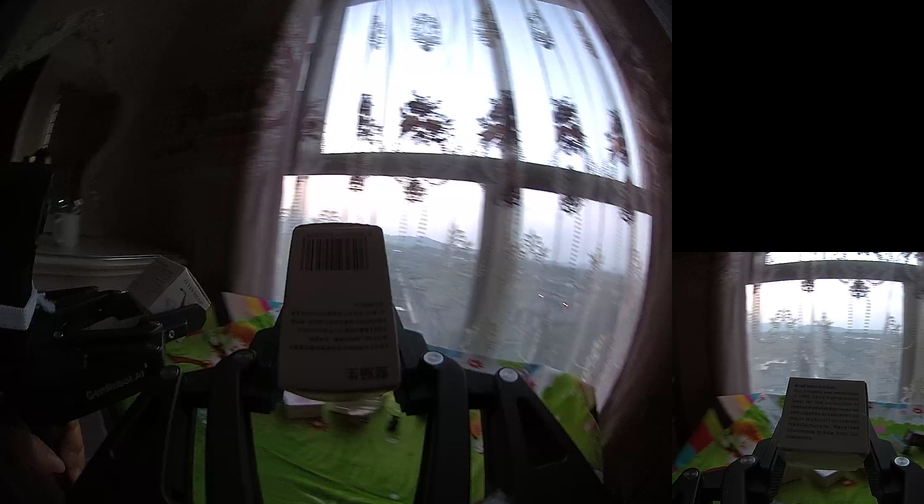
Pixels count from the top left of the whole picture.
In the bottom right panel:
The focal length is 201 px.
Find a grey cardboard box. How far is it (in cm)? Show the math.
Location: (825, 416)
Edges: (778, 421), (869, 426)
Size in pixels = sqrt((869 - 778)**2 + (426 - 421)**2) = 91 px
Actual size ~ 4.3 cm
Distance from the camera = focal length * actual size / size in pixels = 201 * 4.3 / 91 = 9.5 cm
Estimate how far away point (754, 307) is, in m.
0.729
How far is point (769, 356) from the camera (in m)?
0.780
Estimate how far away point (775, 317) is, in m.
0.757
